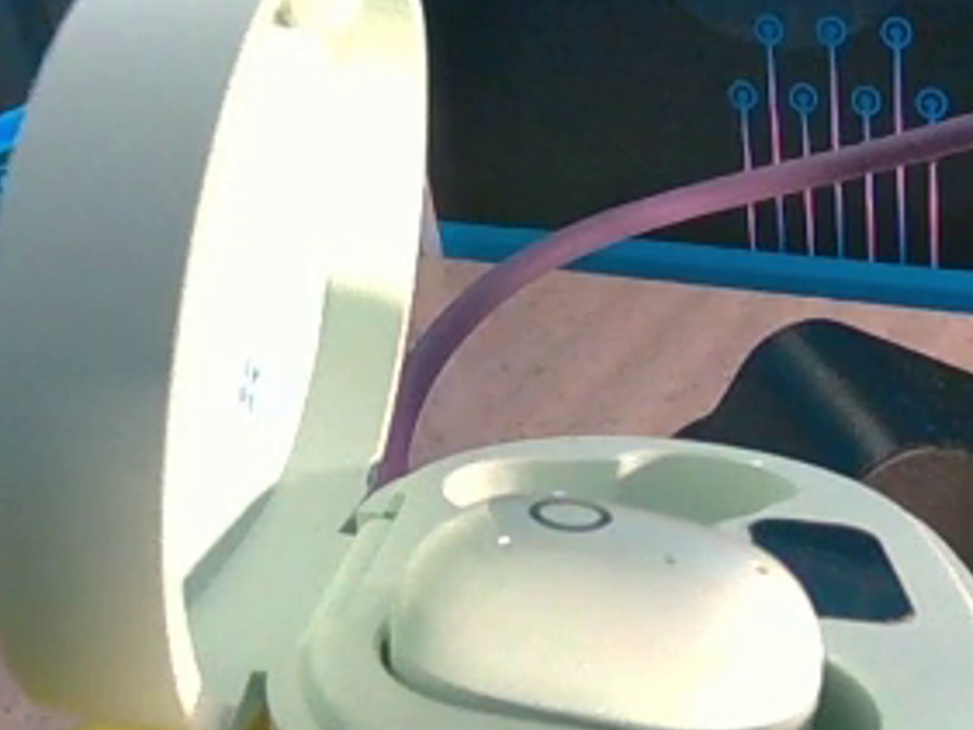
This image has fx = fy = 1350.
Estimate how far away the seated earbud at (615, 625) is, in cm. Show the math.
Real size: about 2.0 cm
Endpoints: (404, 581), (821, 668)
Size in pixels = sqrt((821 - 404)^2 + (668 - 581)^2) = 426 px
Distance from the camera = focal length * real size / size in pixels = 1350 * 2.0 / 426 = 6.3 cm
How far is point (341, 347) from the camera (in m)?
0.10
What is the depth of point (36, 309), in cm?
5.2
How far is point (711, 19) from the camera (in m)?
0.77
